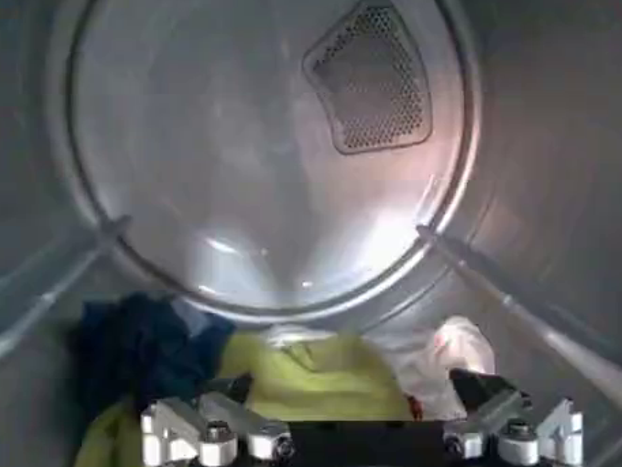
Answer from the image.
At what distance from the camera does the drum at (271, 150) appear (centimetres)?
75.0
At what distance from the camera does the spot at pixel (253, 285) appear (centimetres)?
79.8
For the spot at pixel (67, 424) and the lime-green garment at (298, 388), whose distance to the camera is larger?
lime-green garment at (298, 388)
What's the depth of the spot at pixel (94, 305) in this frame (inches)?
21.4
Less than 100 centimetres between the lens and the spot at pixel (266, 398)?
yes
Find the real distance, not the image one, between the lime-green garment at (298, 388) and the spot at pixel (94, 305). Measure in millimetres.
272
